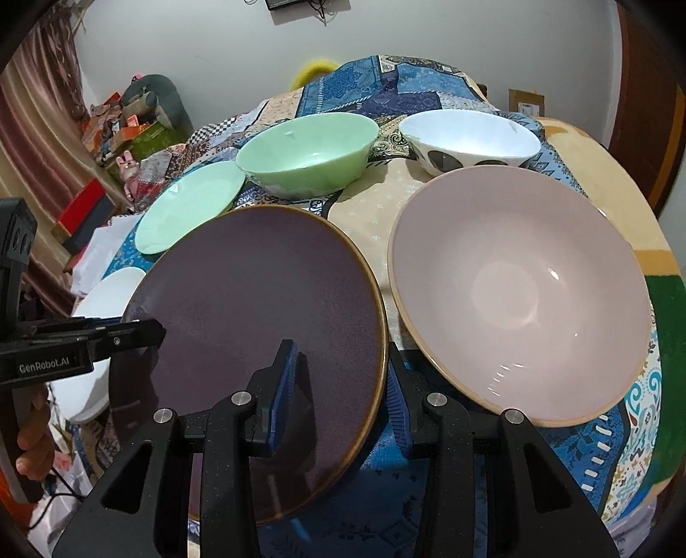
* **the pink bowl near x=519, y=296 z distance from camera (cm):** 13.9
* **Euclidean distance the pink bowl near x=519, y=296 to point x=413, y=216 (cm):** 8.6
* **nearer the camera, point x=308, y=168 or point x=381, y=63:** point x=308, y=168
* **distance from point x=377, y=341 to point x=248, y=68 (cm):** 168.3
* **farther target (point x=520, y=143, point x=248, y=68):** point x=248, y=68
